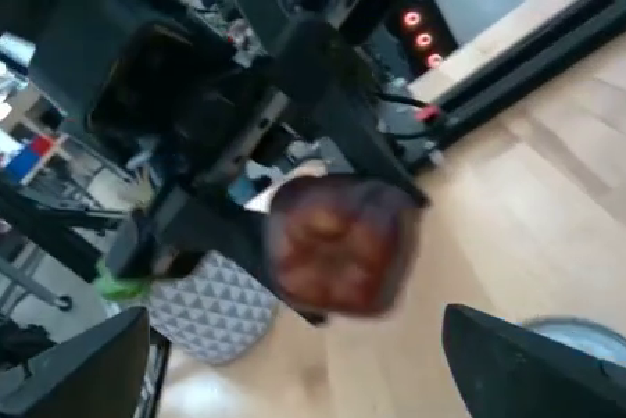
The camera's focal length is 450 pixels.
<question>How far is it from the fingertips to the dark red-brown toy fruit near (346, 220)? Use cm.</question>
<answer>5.8 cm away.</answer>
